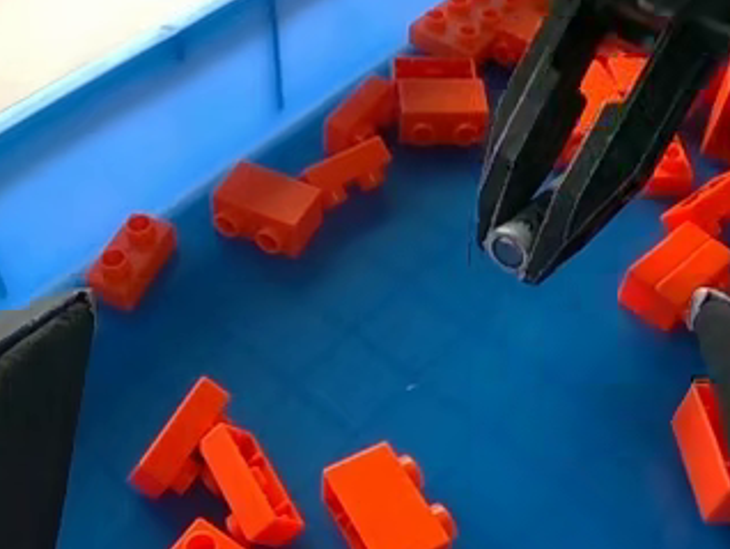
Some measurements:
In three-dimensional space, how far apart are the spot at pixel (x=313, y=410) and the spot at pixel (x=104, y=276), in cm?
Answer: approx. 7 cm
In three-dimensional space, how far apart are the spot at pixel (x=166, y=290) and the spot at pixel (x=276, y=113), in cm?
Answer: approx. 8 cm
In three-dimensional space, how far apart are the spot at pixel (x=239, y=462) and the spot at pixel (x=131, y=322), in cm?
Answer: approx. 6 cm
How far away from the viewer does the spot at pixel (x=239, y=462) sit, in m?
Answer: approx. 0.21 m
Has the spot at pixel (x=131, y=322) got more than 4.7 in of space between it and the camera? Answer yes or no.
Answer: yes
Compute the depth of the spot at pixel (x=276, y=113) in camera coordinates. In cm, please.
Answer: approx. 30 cm
